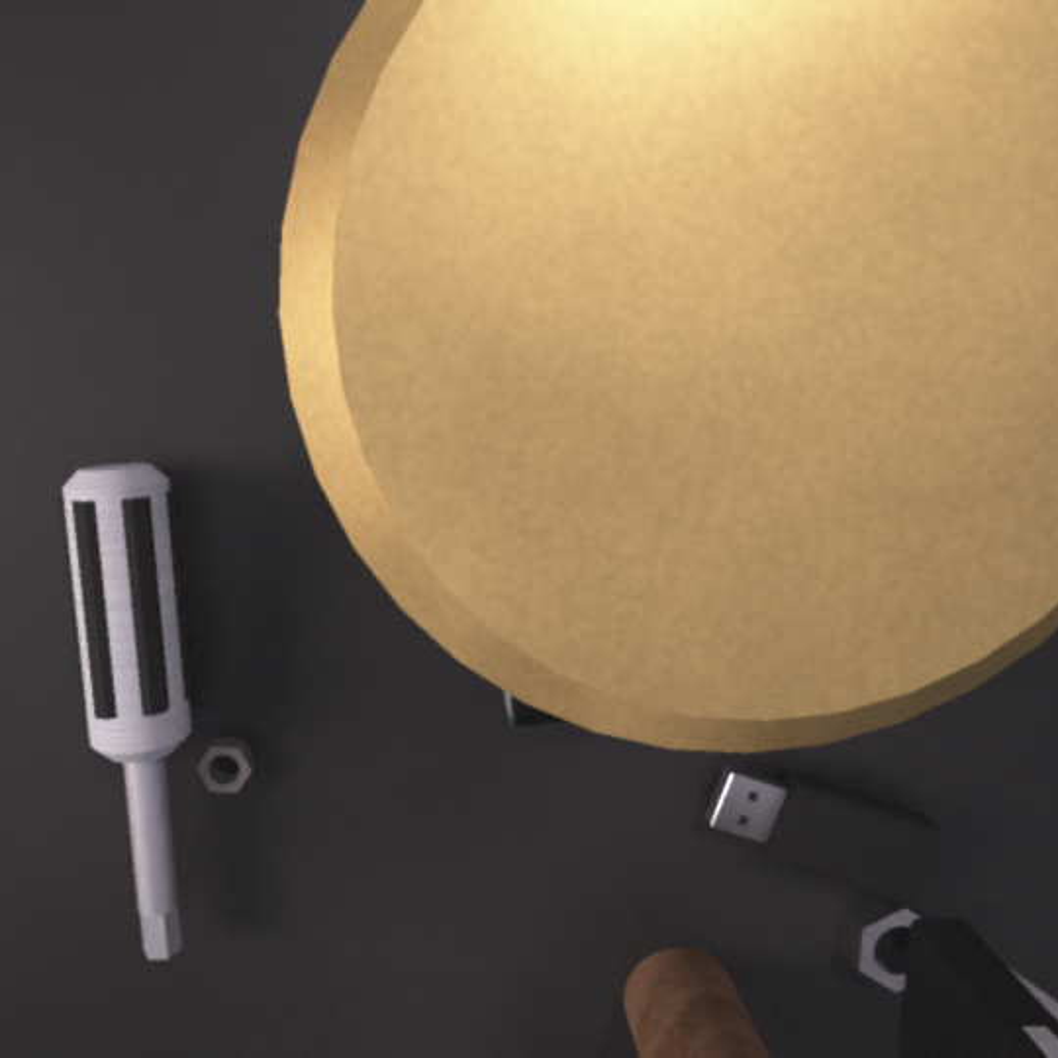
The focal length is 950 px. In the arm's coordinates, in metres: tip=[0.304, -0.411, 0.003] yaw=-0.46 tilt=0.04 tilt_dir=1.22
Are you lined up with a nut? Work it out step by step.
Nut: pixel (220, 778)
Going straight down, the gripper lands at: (428, 696)
Offset right in the picture ≈ -0.043 m
Offset up in the picture ≈ -0.015 m
Picture right, in the arm's axes = (cos(yaw), sin(yaw)) = (cos(-0.46), sin(-0.46)) = (0.896, -0.444)
Picture up, in the arm's axes = (-sin(yaw), cos(yaw)) = (0.444, 0.896)
Move = offset right * picture right + offset up * picture up = -0.043 * (0.896, -0.444) + (-0.015) * (0.444, 0.896) = (-0.045, 0.006) m
Target = tip + move = (0.304, -0.411) + (-0.045, 0.006) = (0.259, -0.405) m
Length of the move = sqrt((-0.045)^2 + 0.006^2) = 0.045 m
Lined up (within 0.02 m)? 0.045 >= 0.02, so no
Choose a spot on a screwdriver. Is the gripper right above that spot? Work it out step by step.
Screwdriver: pixel (132, 659)
Going straight down, the gripper lands at: (428, 696)
Offset right in the picture ≈ -0.053 m
Offset up in the picture ≈ 0.015 m
Picture right, in the arm's axes = (cos(yaw), sin(yaw)) = (cos(-0.46), sin(-0.46)) = (0.896, -0.444)
Picture up, in the arm's axes = (-sin(yaw), cos(yaw)) = (0.444, 0.896)
Move = offset right * picture right + offset up * picture up = -0.053 * (0.896, -0.444) + 0.015 * (0.444, 0.896) = (-0.041, 0.037) m
Target = tip + move = (0.304, -0.411) + (-0.041, 0.037) = (0.263, -0.374) m
Length of the move = sqrt((-0.041)^2 + 0.037^2) = 0.055 m
Lined up (within 0.02 m)? 0.055 >= 0.02, so no
